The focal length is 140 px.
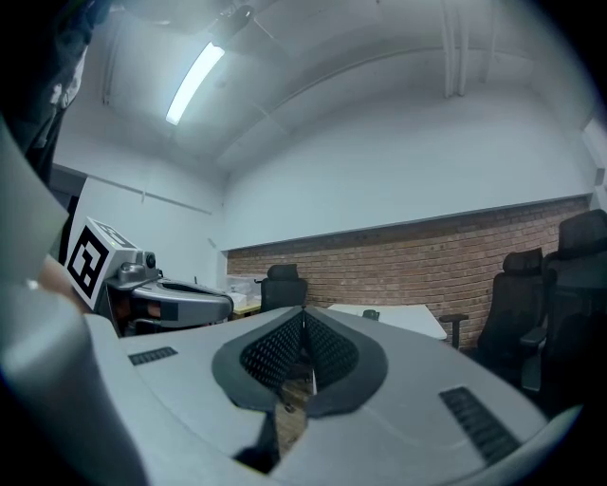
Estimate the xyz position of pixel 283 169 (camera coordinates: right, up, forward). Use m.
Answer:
(-0.300, 0.943, 1.830)

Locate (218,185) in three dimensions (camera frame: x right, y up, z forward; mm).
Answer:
(-1798, 1110, 2631)

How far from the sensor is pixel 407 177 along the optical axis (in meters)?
0.995

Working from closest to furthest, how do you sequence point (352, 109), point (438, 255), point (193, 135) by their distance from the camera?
point (438, 255)
point (352, 109)
point (193, 135)

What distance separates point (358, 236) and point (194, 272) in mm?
2562

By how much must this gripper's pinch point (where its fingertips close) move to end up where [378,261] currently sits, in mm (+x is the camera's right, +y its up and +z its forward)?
(642, -141, 1050)

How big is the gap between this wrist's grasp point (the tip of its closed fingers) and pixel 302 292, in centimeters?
124.0

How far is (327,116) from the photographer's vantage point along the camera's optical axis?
5.183 feet

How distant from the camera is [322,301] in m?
1.363

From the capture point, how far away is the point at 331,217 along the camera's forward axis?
1.325 meters

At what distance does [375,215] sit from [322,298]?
0.916 m

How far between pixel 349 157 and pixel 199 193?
2631mm

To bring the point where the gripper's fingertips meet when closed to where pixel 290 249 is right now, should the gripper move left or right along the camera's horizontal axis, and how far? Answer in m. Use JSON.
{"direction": "left", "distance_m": 0.166}

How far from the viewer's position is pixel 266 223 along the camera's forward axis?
1.805 meters

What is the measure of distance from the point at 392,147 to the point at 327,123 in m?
0.941

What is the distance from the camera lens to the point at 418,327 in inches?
22.40

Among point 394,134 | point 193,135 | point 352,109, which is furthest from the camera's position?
point 193,135

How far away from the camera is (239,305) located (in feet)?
4.004

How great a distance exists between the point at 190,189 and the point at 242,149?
1.206 meters

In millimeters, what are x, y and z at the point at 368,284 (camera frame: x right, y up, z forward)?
(552, -396, 1170)

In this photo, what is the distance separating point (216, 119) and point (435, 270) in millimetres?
3255

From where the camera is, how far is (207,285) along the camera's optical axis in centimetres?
218.9

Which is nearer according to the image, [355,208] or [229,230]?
[355,208]

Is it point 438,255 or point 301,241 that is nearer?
point 438,255

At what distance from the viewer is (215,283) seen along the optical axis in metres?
2.312

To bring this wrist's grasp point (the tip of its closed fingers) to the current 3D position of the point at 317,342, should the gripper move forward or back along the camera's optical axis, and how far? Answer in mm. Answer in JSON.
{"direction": "back", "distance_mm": 20}
